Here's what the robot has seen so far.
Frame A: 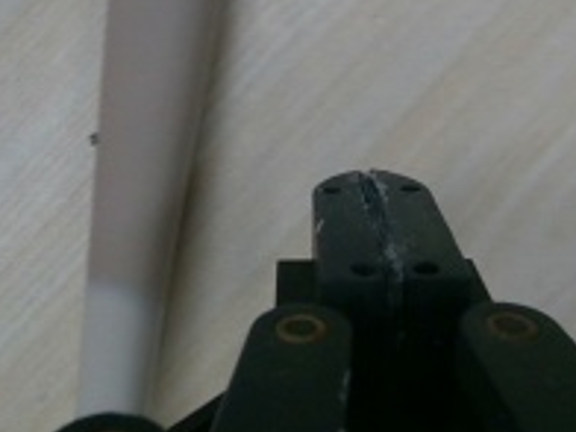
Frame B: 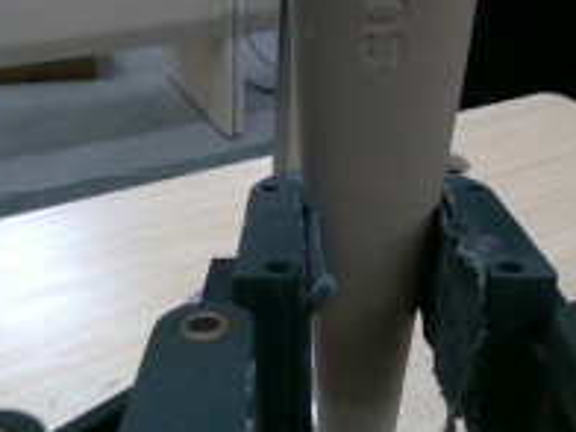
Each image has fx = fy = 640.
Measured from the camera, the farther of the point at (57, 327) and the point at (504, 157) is the point at (504, 157).
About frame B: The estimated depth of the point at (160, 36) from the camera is 1786 millimetres.
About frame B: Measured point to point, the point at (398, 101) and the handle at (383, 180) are 12 millimetres apart.
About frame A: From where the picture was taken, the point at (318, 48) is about 143 millimetres away.
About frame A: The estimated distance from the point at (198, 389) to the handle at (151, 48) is 76 millimetres.
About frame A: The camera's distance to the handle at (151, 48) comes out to 136 millimetres.
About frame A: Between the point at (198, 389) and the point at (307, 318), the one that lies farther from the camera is the point at (198, 389).
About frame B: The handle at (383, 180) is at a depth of 87 millimetres.
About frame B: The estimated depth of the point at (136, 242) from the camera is 509 millimetres.
